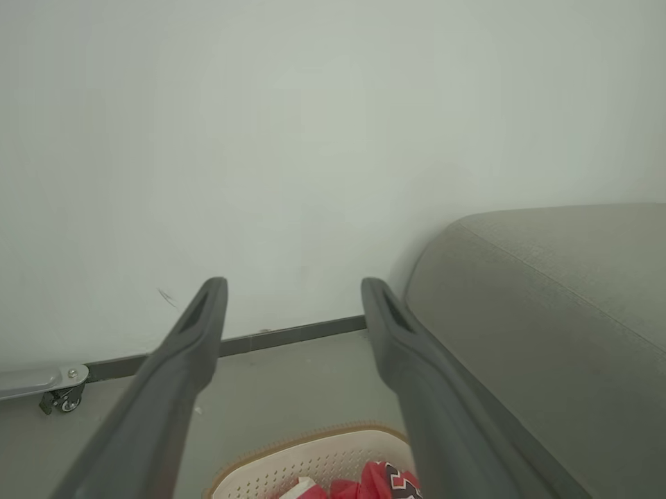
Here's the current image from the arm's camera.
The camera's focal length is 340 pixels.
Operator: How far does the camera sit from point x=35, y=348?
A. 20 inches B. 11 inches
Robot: A.
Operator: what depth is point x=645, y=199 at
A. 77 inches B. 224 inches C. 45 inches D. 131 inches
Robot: C.
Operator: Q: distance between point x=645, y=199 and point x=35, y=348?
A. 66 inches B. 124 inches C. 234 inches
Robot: A.
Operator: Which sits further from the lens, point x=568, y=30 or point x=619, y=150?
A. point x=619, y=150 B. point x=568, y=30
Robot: A.
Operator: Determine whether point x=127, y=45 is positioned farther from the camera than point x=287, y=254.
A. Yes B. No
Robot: B.
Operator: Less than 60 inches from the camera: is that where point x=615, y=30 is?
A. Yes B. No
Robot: A.
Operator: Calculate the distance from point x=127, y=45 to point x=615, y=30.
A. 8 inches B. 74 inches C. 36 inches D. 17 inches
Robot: C.
